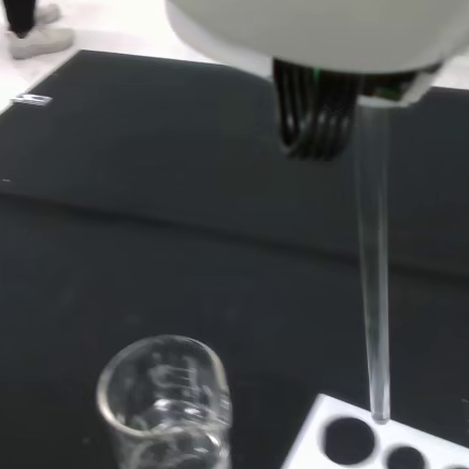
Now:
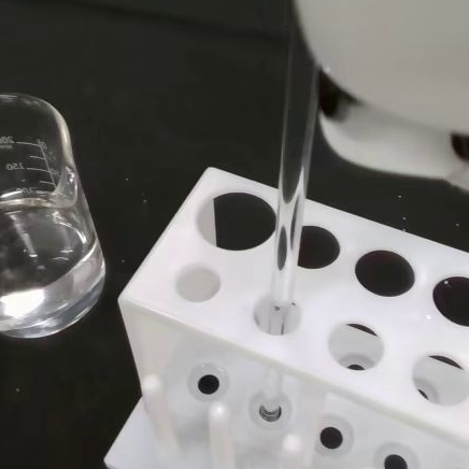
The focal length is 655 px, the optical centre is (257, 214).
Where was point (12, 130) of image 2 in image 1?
[176, 361]
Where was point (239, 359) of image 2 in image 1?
out of view
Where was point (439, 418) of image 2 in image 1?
out of view
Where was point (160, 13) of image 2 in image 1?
[259, 236]
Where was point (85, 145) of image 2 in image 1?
hidden
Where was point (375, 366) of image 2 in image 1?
out of view
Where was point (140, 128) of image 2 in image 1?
[250, 339]
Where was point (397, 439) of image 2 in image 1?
out of view
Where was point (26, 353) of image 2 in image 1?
out of view
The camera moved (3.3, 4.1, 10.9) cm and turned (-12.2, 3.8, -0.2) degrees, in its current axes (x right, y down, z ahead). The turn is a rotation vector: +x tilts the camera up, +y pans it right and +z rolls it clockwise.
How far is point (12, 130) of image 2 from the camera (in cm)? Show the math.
Same point in image 1: (176, 361)
Lens distortion: small
Without the rotation = (176, 361) rotated by (12.2, -3.8, 0.2) degrees = (134, 219)
Parallax in x = 134 - 12 = 122 px
Pixels from centre = 134 - 257 = -123 px
Depth = (focal length · move right - pixels from centre · move ahead) / parallax = (655 · 3.3 - (-123) · 10.9) / 122 = (2161.5 - (-1340.7)) / 122 = 3502.2 / 122 = 28.7 cm
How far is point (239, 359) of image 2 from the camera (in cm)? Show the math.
Same point in image 1: out of view, so can't triangulate
Depth ≈ 30.7 cm
